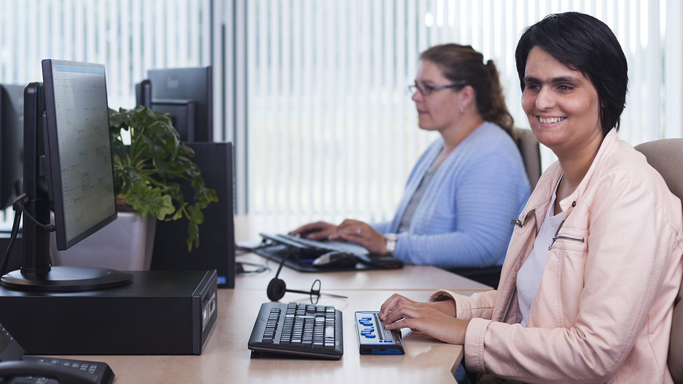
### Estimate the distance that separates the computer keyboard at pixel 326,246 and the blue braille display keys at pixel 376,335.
Roughly 77.5 centimeters in a straight line.

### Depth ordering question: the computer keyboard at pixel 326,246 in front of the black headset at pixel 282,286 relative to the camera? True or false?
false

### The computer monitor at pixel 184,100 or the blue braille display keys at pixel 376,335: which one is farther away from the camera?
The computer monitor is the more distant one.

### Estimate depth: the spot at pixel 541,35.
Depth: 166.8 centimeters.

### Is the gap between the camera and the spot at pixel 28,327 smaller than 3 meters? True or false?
true

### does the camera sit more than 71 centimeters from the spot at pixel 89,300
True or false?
true

